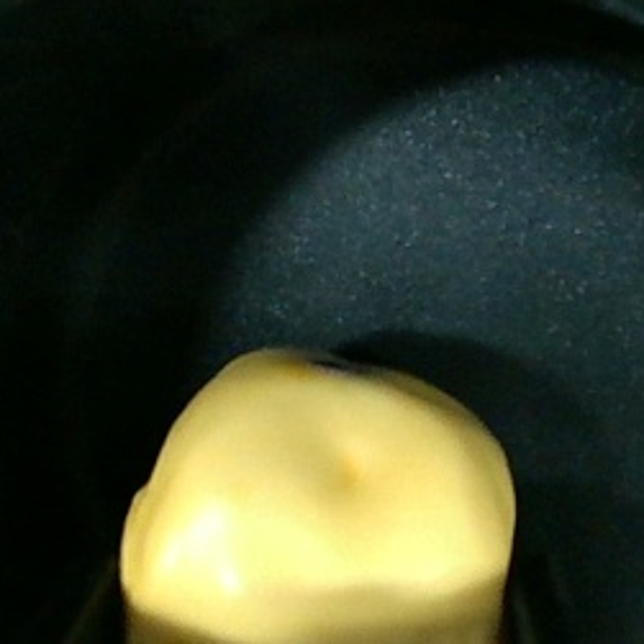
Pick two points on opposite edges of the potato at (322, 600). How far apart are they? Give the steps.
True span ≈ 5.5 cm
Opposite edges: (124, 600), (501, 600)
Apparent span = 501 − 124 = 377 px
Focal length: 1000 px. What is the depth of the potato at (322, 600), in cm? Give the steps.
Distance from the camera = focal length × true span ÷ apparent span = 1000 × 5.5 ÷ 377 = 14.6 cm
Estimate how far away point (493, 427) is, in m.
0.178
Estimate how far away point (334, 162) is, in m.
0.176
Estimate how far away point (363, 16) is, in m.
0.166
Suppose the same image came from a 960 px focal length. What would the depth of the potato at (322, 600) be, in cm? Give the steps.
Distance from the camera = focal length × true span ÷ apparent span = 960 × 5.5 ÷ 377 = 14.0 cm
